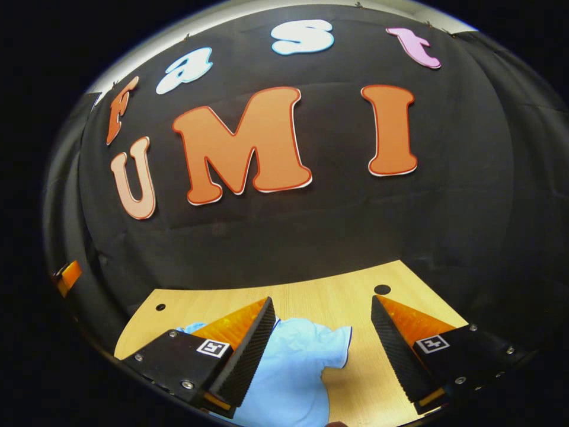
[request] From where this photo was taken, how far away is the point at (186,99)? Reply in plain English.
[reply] That's 38.8 centimeters.
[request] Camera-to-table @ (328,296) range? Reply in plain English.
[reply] Approximately 50.6 centimeters.
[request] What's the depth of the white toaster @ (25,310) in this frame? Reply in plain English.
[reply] This image doesn't seem to have a white toaster in it.
